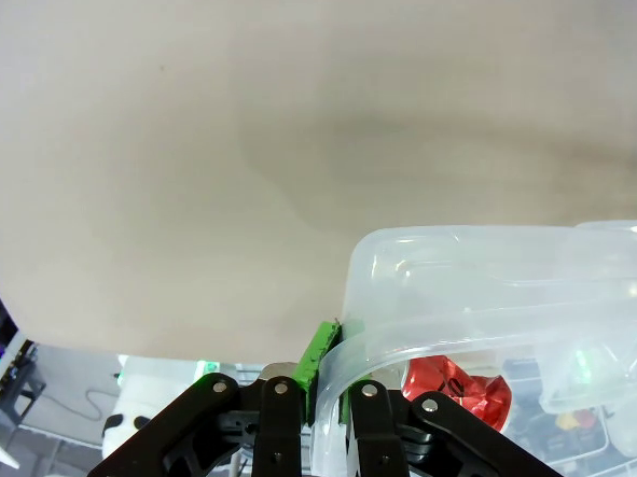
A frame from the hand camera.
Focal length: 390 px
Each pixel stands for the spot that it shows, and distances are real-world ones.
Input: need distance point <220, 66> to point <340, 13>
Output: 3.7 in.
Input: Say how far point <547, 201> is from point <538, 9>.
Output: 6.7 in.
Input: Of the two, point <47, 403> and point <538, 9>, which one is farther back?
Output: Point <47, 403>.
Input: Need depth of point <340, 13> from the camera.
Output: 9.5 in.
Input: the depth at point <330, 117>?
Output: 11.2 in.
Input: whether point <547, 201> is farther from the viewer than point <220, 66>
Output: Yes.
Input: Camera-to-point <301, 146> range?
Output: 11.8 in.
Input: How far is it from point <301, 146> over to point <47, 403>?
Output: 118.9 in.
